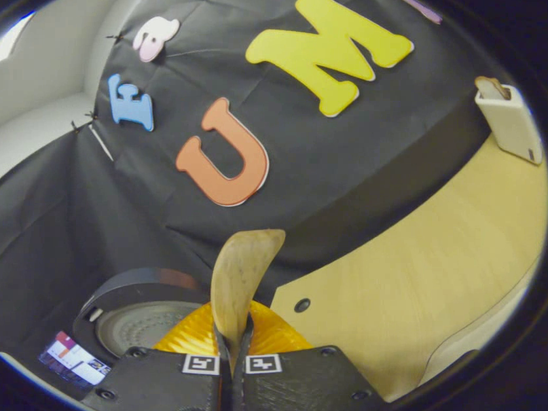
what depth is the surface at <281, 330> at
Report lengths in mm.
92 millimeters
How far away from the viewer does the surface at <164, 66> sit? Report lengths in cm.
50.0 centimeters
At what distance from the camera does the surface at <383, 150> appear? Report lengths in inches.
19.0 inches
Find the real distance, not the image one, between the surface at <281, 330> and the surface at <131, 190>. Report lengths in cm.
94.0 centimeters
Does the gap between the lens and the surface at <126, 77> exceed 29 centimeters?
yes
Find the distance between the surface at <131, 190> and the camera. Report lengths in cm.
78.7 centimeters
